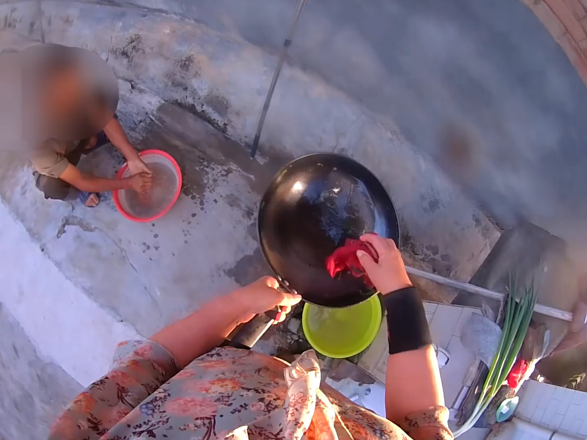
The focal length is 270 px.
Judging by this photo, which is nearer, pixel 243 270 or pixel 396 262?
pixel 396 262

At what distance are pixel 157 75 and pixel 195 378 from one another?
5.303ft

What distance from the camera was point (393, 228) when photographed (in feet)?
1.822

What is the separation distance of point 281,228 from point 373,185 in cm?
22.2

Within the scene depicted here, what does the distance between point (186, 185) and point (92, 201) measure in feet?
1.743

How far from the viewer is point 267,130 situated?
135.0 cm

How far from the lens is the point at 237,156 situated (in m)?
1.403

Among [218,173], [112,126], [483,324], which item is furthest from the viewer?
[218,173]

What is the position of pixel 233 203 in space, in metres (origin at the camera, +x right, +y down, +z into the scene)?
(-0.296, -0.085, 1.296)

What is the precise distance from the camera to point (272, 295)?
399 mm

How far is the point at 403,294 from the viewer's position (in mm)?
369

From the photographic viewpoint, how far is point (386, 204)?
1.820ft

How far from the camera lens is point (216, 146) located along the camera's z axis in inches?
54.71

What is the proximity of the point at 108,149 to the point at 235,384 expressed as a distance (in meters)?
1.457

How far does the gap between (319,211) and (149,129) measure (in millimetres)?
1243

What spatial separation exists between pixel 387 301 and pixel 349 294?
0.406 ft

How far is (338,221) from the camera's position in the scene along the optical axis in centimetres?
57.3

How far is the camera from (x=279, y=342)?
3.887ft

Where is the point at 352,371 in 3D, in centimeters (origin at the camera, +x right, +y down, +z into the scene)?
(27.8, 71.5, 109.1)

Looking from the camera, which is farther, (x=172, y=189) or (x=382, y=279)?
(x=172, y=189)

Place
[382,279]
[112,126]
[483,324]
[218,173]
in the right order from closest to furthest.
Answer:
[382,279] → [483,324] → [112,126] → [218,173]

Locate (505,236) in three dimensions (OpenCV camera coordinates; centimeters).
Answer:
(123.2, 7.6, 117.7)
